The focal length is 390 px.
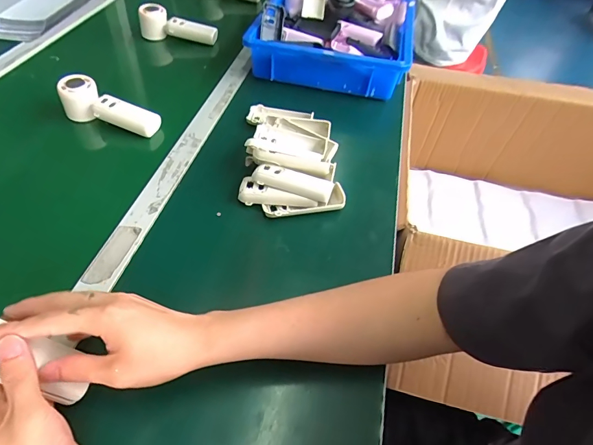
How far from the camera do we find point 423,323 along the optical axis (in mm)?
361

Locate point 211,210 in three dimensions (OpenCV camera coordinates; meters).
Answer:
(-0.113, -0.016, 0.502)

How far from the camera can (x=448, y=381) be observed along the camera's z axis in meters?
0.496

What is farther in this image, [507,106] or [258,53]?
[507,106]

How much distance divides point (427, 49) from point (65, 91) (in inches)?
48.75

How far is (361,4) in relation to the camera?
0.798 metres

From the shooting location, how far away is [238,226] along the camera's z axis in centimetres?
48.9

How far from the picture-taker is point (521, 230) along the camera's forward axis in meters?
0.843

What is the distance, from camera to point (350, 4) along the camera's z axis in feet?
2.560

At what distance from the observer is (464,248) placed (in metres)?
0.519

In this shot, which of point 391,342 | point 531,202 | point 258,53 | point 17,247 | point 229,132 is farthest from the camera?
point 531,202

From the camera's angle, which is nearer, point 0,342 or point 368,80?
point 0,342

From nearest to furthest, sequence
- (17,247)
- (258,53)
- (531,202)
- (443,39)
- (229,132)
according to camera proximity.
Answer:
1. (229,132)
2. (258,53)
3. (17,247)
4. (531,202)
5. (443,39)

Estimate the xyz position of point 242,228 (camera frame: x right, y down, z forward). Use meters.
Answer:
(-0.070, 0.007, 0.487)

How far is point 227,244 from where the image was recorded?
1.584 ft

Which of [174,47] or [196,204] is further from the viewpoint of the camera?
[174,47]

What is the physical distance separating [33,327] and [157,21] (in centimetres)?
70.7

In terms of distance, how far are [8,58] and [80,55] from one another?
374 mm

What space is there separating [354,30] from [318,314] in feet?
1.871

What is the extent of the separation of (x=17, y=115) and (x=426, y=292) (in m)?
0.720

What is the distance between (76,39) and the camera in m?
0.981

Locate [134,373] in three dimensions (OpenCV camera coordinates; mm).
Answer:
(-129, 119, 299)

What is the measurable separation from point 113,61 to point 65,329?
101.8 cm
